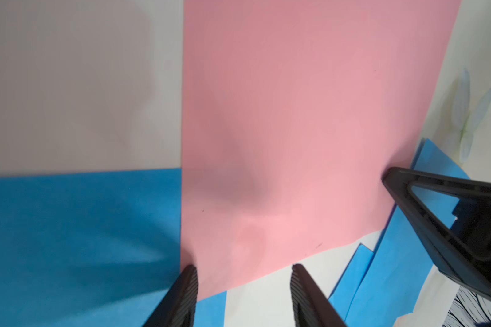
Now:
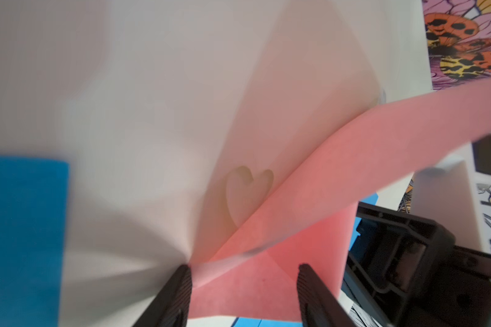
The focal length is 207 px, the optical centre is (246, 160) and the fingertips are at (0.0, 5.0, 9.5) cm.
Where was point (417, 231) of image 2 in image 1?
out of view
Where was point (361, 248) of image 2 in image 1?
[460, 224]
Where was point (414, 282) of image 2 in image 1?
out of view
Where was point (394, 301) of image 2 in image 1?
out of view
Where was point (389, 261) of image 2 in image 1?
out of view
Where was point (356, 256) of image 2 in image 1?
[453, 230]
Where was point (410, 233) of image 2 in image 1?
out of view
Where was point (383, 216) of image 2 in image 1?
[480, 189]
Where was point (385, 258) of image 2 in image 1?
[487, 230]
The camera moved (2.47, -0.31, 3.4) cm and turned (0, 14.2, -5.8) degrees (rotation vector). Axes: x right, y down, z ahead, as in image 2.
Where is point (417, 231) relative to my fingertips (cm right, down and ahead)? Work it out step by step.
Match in image 1: out of view, so can't triangulate
Depth by eye ~ 13.3 cm
Right of the camera ~ 11.0 cm
Down from the camera ~ 4.3 cm
Offset = (right, down, depth) - fingertips = (11.0, 4.3, 13.3) - (0.0, 5.0, 9.5) = (11.0, -0.7, 3.8) cm
Would the fingertips close on that exact spot? no
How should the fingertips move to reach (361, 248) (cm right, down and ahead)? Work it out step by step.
Match in image 1: (460, 224)
Lens distortion: small
Without the rotation = (460, 224) rotated by (0, -14.2, 5.8) degrees = (368, 228)
Shift in y = 228 - 248 = -20 px
Pixels from centre = 228 - 160 = 68 px
Depth = (focal length * move down - pixels from centre * move ahead) / shift = (207 * (-0.31) - 68 * 3.4) / (-20) = (-64.17 - 231.2) / (-20) = -295.37 / (-20) = 14.8 cm
Right of the camera ~ 8.2 cm
Down from the camera ~ 5.9 cm
Offset = (right, down, depth) - fingertips = (8.2, 5.9, 14.8) - (0.0, 5.0, 9.5) = (8.2, 0.9, 5.3) cm
Would the fingertips close on that exact spot? no
